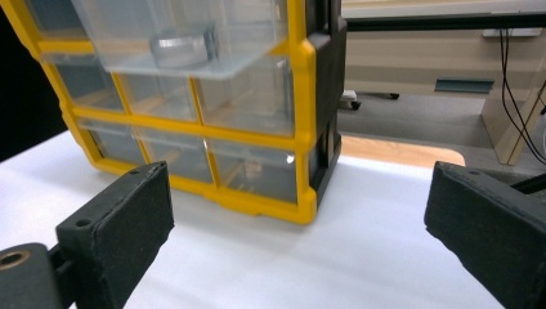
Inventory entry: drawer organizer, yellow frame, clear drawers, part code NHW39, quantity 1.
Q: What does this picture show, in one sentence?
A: It shows a robot gripper's view of a yellow-framed drawer organizer with clear drawers, one of them pulled open, on a white surface.
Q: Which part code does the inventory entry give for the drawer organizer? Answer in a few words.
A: NHW39
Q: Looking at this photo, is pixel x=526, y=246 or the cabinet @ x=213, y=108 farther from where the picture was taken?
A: the cabinet @ x=213, y=108
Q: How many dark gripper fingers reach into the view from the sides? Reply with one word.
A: Two
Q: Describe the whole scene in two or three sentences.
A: A yellow-framed organizer with clear plastic drawers stands on a white surface, and one of its upper drawers is pulled out with something inside it. Two dark gripper fingers reach in from the left and right edges. Behind the surface are a grey floor, beige furniture and some hanging dark cables.
